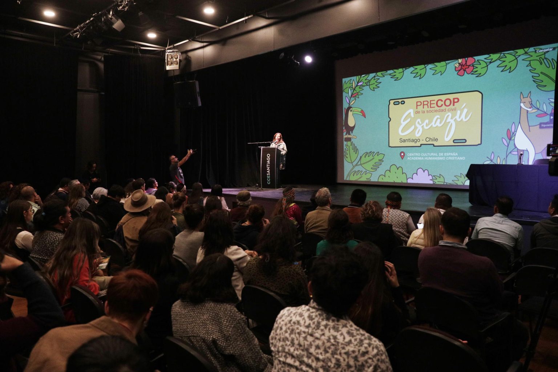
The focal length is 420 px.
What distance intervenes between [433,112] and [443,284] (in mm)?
6886

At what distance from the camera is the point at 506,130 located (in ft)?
24.8

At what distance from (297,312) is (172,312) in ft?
2.07

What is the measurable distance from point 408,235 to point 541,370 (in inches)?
64.9

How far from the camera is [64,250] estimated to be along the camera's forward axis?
7.76ft

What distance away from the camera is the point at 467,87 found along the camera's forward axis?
26.1ft

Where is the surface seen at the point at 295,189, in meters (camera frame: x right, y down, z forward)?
(0.41, 0.08, 10.05)

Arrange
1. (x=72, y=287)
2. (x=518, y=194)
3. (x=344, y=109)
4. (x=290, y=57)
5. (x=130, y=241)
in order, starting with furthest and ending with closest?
(x=344, y=109)
(x=290, y=57)
(x=518, y=194)
(x=130, y=241)
(x=72, y=287)

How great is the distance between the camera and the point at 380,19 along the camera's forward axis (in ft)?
21.2

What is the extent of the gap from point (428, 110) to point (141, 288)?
8.16 m

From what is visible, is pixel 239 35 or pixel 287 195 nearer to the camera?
pixel 287 195

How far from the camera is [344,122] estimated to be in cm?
1033

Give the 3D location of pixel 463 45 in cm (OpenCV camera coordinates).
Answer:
(354, -269, 803)

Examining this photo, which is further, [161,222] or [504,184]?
[504,184]

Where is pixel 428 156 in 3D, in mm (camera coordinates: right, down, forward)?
(3071, -602, 8602)

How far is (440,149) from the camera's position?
8.38 meters

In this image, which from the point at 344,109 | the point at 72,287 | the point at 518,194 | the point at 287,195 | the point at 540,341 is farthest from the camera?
the point at 344,109

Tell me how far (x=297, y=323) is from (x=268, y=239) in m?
1.03

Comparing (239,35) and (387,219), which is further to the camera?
(239,35)

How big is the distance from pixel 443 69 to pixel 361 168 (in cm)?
288

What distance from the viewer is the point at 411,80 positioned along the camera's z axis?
880 cm

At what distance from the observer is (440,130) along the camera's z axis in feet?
27.2

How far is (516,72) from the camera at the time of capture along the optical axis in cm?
738
